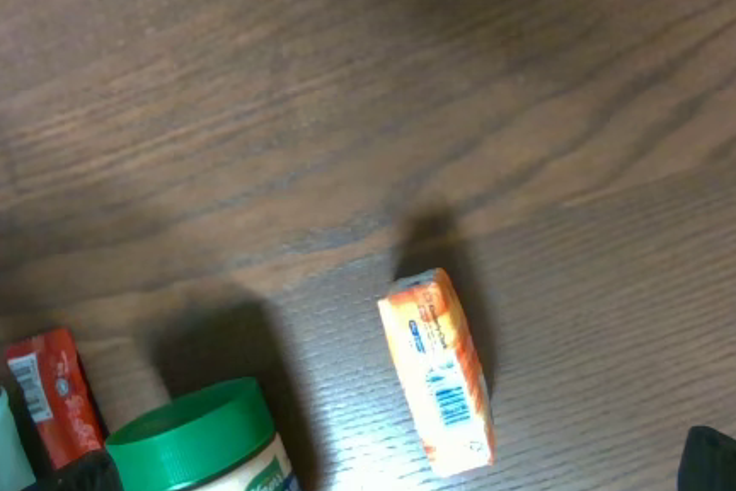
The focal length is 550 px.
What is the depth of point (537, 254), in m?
0.252
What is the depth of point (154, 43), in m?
0.252
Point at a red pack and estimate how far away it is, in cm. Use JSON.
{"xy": [41, 358], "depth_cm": 26.6}
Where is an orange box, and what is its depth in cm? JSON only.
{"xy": [428, 333], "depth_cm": 20.6}
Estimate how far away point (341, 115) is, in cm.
25.0
